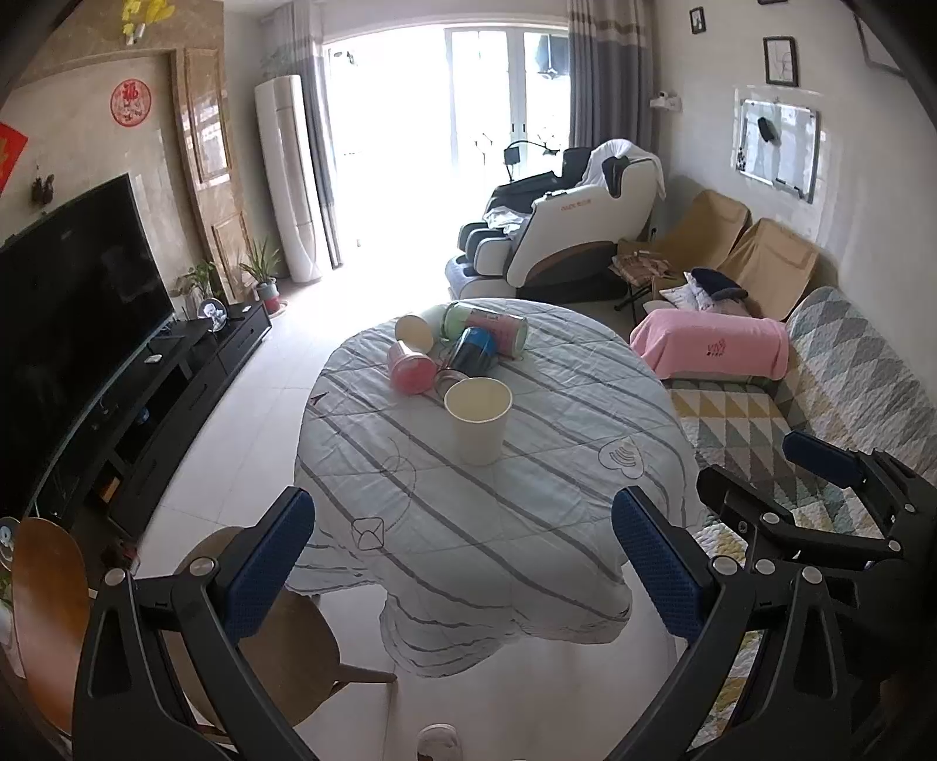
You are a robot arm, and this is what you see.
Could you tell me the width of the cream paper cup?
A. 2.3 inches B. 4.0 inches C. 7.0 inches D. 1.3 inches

A

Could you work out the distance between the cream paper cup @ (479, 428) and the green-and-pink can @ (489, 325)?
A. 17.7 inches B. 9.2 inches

B

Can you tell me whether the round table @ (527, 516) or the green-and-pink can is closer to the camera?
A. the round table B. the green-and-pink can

A

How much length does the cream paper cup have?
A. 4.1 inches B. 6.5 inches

A

